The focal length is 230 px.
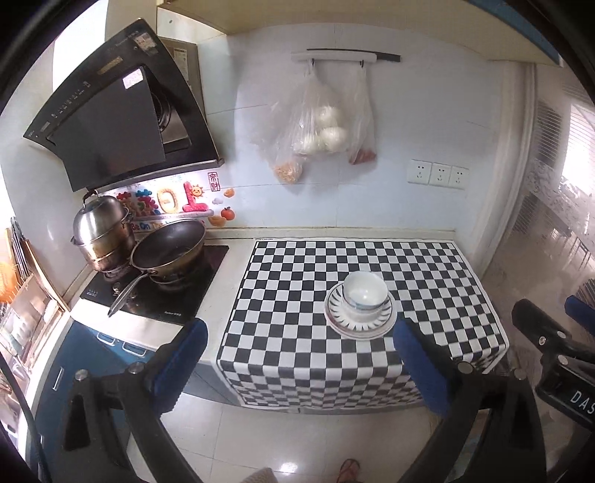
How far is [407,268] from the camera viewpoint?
714 millimetres

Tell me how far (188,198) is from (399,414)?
1444mm

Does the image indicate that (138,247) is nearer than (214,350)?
No

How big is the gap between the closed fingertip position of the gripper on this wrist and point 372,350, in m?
0.458

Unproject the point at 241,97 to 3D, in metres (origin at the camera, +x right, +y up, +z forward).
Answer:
(-0.180, 0.486, 0.585)

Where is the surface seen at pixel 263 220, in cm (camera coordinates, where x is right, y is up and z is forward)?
(-13.5, 12.0, 87.4)

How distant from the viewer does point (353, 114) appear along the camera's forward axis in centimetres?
54.7

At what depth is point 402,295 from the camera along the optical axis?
62.4cm

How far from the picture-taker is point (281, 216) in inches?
33.67

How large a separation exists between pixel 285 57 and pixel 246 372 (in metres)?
0.875

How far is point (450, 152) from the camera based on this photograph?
609mm

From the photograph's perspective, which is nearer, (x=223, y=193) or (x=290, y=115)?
(x=290, y=115)

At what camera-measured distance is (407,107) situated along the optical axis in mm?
548

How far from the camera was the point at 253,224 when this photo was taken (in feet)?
2.931

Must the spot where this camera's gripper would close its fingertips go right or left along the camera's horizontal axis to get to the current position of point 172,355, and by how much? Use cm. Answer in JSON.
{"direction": "left", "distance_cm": 5.4}

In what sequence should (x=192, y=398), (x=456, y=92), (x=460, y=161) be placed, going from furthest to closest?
(x=192, y=398)
(x=460, y=161)
(x=456, y=92)

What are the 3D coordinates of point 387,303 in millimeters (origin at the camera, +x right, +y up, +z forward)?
(238, -138, 565)

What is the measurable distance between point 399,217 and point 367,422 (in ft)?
3.281

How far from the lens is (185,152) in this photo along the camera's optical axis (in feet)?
2.049

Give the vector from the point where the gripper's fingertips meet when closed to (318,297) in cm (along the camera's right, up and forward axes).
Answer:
(5.7, -9.8, 51.9)

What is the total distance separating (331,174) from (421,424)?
1283 millimetres

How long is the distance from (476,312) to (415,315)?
0.226 metres

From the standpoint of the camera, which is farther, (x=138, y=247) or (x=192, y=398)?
(x=192, y=398)

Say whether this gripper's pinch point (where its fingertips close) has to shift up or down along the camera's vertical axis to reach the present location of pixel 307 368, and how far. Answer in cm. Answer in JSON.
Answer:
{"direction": "down", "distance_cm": 23.4}

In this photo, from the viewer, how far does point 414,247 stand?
79.7cm

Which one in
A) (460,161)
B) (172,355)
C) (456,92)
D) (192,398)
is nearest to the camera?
(172,355)

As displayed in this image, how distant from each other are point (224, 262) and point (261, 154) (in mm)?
401
